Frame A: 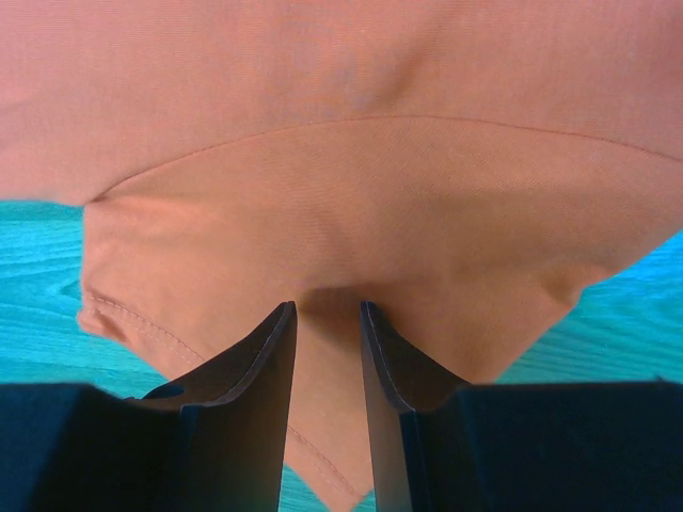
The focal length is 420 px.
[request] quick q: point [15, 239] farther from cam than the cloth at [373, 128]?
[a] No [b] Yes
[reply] [b]
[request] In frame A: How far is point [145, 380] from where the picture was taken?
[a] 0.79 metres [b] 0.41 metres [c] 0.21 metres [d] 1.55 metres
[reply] [c]
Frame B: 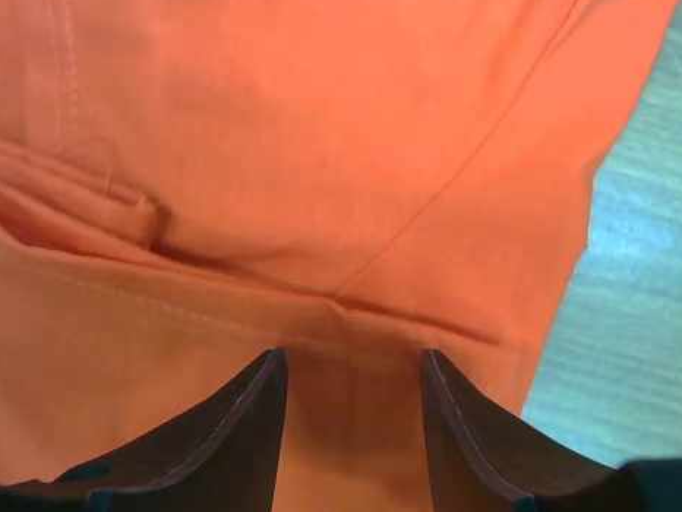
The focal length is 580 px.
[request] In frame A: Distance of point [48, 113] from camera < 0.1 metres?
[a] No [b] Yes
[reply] [a]
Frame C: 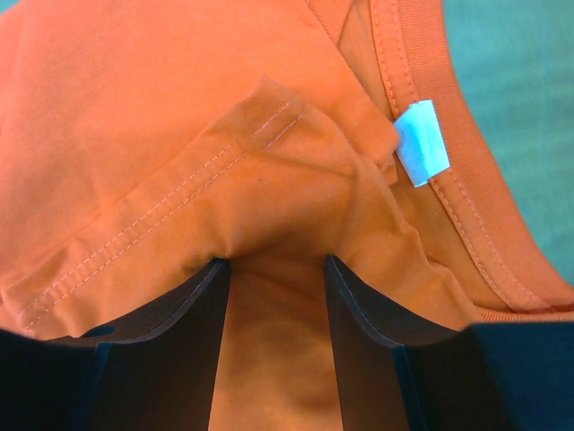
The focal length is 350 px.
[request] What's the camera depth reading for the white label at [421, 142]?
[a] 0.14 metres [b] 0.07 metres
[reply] [a]
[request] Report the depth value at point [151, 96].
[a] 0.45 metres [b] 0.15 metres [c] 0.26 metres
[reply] [b]
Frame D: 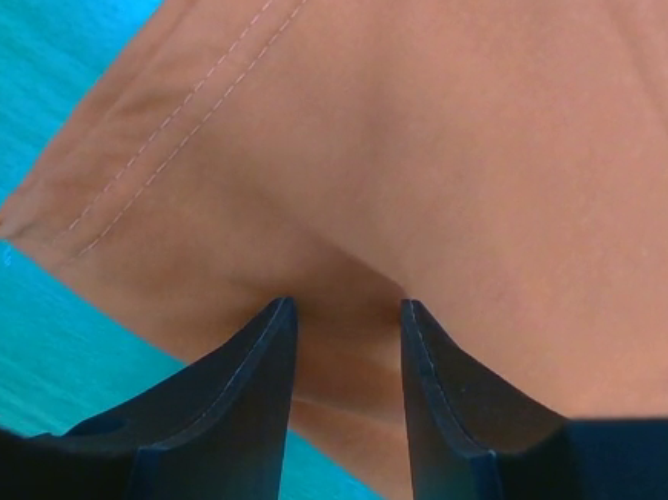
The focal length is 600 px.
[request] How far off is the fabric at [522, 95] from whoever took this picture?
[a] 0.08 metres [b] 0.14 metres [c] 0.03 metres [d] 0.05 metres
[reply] [b]
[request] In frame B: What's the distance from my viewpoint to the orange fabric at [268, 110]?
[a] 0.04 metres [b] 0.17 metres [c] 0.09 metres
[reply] [b]
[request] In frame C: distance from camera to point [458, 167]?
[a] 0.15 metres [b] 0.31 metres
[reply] [a]
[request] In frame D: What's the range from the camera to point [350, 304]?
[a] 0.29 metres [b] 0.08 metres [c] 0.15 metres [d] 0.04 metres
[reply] [c]
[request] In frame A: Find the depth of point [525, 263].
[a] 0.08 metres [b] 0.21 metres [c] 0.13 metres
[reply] [c]
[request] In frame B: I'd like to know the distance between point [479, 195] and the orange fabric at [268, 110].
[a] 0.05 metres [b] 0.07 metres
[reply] [b]
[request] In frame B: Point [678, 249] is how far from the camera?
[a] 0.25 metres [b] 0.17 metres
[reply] [b]
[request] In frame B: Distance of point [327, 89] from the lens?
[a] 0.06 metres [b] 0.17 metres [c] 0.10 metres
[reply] [b]
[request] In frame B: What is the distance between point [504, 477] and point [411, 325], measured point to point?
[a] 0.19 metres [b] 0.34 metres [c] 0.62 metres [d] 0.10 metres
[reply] [d]
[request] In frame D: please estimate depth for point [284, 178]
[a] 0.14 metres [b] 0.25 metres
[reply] [a]
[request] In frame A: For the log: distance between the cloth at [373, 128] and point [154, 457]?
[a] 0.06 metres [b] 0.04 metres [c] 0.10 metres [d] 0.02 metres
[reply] [c]
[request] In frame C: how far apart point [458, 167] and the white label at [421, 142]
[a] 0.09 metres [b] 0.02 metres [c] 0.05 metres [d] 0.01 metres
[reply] [b]
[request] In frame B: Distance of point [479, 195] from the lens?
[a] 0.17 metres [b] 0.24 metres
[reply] [a]
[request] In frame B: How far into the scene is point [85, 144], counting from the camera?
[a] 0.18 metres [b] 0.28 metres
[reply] [a]
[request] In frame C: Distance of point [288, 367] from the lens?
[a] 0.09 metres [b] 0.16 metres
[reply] [b]
